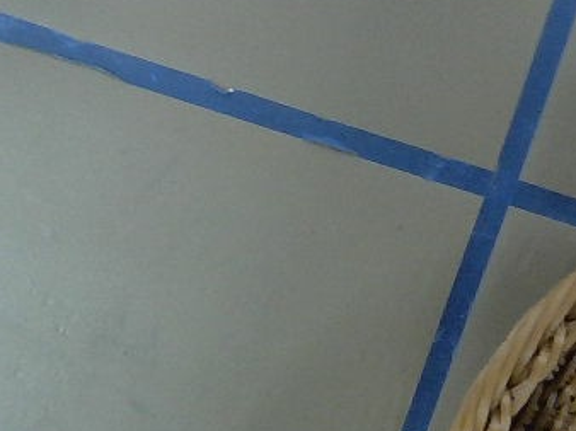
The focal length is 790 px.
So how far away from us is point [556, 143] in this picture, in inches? 11.5
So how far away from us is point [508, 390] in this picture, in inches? 9.8
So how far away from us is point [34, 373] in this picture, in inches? 11.8
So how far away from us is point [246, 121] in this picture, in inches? 11.4
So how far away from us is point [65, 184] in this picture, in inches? 11.5
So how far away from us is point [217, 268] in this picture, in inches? 11.7
